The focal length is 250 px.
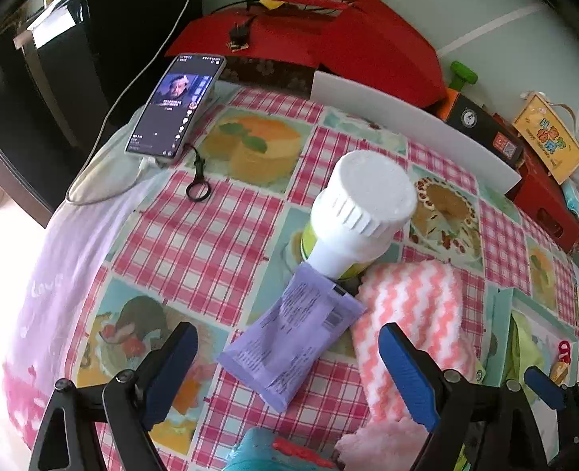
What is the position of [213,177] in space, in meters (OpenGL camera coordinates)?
(-0.076, 0.059, -0.234)

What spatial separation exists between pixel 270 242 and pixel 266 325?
0.07 metres

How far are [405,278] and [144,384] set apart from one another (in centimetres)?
17.6

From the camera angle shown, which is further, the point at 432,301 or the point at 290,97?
the point at 290,97

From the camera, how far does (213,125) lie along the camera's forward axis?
0.27 meters

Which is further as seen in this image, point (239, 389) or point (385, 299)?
point (385, 299)

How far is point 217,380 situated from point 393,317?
0.456 feet

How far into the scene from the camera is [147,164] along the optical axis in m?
0.23

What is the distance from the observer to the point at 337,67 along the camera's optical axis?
0.31m

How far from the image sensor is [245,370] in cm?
15.2

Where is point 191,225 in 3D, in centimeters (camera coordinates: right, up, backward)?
(-8.7, 1.0, -20.7)

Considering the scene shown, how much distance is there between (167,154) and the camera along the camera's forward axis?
0.23 metres

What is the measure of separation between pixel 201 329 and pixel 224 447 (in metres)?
0.10

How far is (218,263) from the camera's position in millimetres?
195

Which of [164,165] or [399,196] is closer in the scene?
[399,196]

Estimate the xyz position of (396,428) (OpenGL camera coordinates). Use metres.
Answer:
(0.072, -0.124, -0.113)

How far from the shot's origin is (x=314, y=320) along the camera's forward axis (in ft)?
0.56

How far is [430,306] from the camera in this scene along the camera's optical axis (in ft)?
0.50

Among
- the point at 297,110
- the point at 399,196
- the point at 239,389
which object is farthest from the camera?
the point at 297,110

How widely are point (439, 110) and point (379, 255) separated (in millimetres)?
316

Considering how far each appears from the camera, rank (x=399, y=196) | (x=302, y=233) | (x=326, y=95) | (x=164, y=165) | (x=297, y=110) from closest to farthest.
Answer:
(x=399, y=196) < (x=302, y=233) < (x=164, y=165) < (x=297, y=110) < (x=326, y=95)

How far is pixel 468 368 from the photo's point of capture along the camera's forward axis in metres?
0.13

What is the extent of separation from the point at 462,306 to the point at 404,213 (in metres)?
0.10
